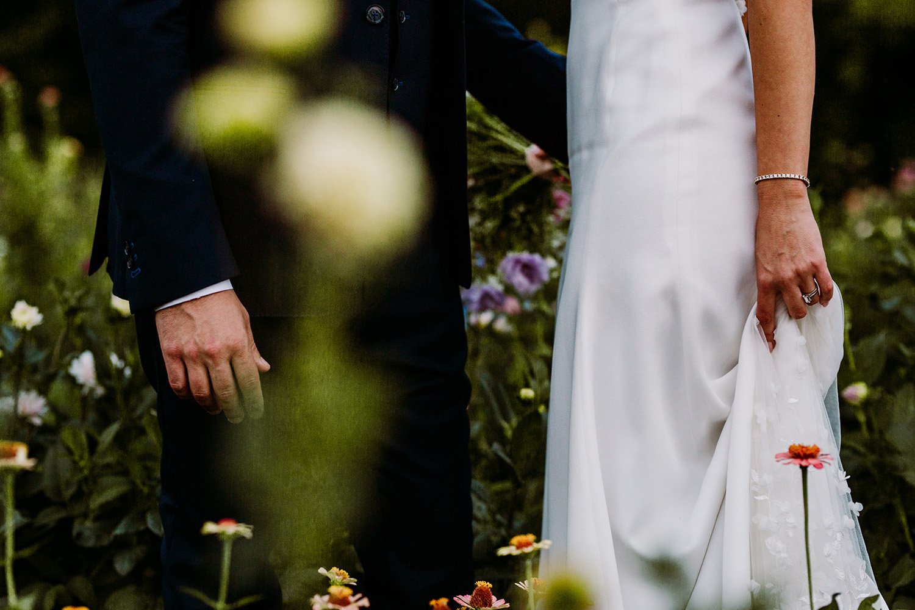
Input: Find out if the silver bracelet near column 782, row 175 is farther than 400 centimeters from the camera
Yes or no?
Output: no
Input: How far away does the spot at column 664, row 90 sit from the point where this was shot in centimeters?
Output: 169 centimeters
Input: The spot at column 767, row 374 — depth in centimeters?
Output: 165 centimeters
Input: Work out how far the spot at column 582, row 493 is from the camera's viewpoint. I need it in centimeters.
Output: 170 centimeters
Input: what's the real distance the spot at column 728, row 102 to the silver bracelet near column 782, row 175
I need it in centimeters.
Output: 13 centimeters
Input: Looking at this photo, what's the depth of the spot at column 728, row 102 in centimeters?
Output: 169 centimeters
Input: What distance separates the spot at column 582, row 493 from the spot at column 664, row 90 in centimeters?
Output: 50 centimeters
